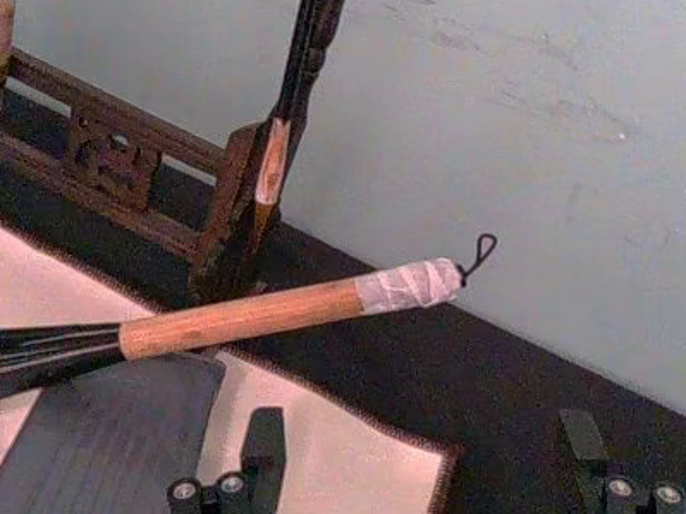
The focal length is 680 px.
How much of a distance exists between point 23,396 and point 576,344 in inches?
13.31

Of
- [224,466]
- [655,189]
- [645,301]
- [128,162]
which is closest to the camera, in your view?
[224,466]

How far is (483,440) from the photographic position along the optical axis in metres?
0.366

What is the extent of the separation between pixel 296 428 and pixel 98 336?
0.366ft

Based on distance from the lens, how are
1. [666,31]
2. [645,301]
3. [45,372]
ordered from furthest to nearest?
[645,301]
[666,31]
[45,372]

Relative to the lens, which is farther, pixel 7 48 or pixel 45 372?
pixel 7 48

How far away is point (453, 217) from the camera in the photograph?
17.86 inches

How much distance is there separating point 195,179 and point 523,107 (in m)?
0.243

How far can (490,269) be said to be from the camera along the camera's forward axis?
45.9 centimetres

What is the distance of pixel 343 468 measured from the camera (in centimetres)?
31.6

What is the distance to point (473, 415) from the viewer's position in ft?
1.245

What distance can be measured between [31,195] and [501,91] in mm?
286

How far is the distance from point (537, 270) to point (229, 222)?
23.6 cm

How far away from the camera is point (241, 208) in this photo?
0.292 meters

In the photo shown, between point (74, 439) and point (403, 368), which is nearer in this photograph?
point (74, 439)

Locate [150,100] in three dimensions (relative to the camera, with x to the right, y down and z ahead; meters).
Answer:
(-0.139, -0.114, 0.496)

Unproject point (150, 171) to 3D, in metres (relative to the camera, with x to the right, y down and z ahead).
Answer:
(-0.089, -0.040, 0.321)

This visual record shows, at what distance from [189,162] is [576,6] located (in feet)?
0.780

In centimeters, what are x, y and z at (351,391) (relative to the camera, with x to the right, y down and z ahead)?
(0.5, 7.1, 36.5)

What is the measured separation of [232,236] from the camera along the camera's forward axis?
299mm

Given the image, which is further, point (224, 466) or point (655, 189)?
point (655, 189)

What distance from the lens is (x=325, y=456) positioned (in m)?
0.318

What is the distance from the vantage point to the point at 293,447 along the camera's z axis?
31.7cm
